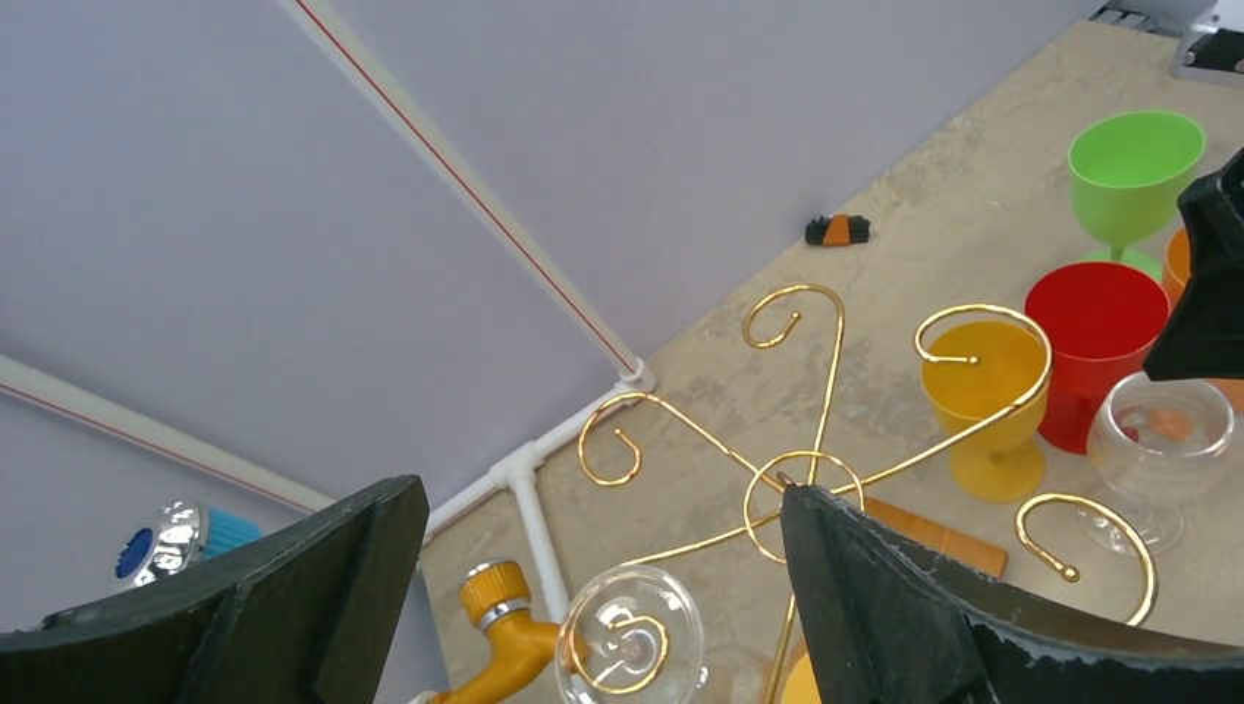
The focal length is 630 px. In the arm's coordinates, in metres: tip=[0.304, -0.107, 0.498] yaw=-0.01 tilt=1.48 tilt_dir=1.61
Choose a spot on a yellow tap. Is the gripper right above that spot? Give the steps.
Yellow tap: pixel (495, 593)
Going straight down, the gripper lands: below the picture
Error right in the picture ≈ -0.166 m
Error up in the picture ≈ 0.034 m
Picture right, in the arm's axes = (cos(yaw), sin(yaw)) = (cos(-0.01), sin(-0.01)) = (1.000, -0.010)
Picture up, in the arm's axes = (-sin(yaw), cos(yaw)) = (0.010, 1.000)
Move = error right × picture right + error up × picture up = -0.166 × (1.000, -0.010) + 0.034 × (0.010, 1.000) = (-0.166, 0.036) m
Goal = tip + move = (0.304, -0.107) + (-0.166, 0.036) = (0.138, -0.071) m
Distance to move = √((-0.166)² + 0.036²) = 0.170 m
Lined up (within 0.02 m)? 0.170 ≥ 0.02, so no
